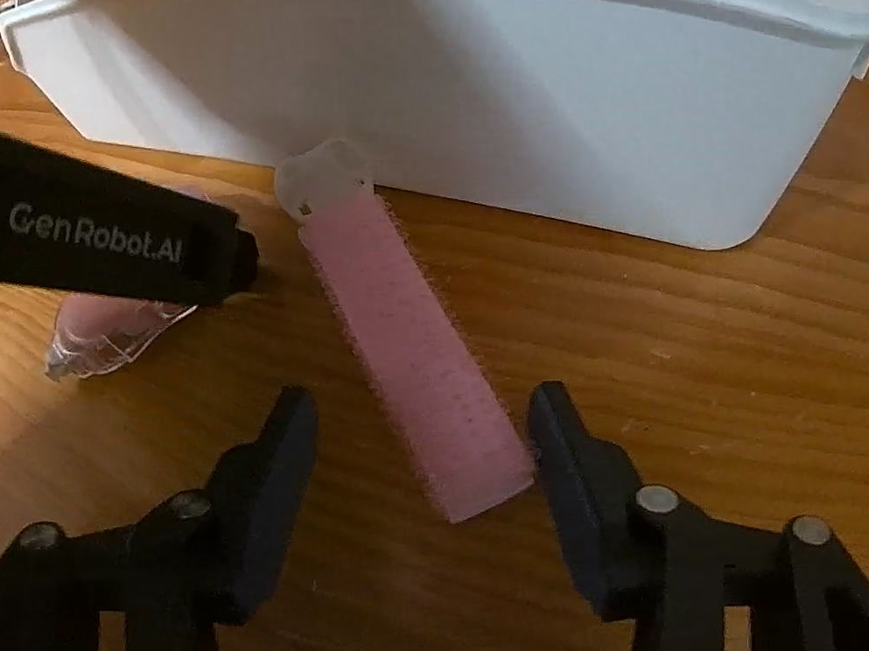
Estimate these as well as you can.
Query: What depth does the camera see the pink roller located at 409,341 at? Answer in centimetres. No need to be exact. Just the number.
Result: 12
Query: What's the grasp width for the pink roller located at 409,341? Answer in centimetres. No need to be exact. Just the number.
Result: 2
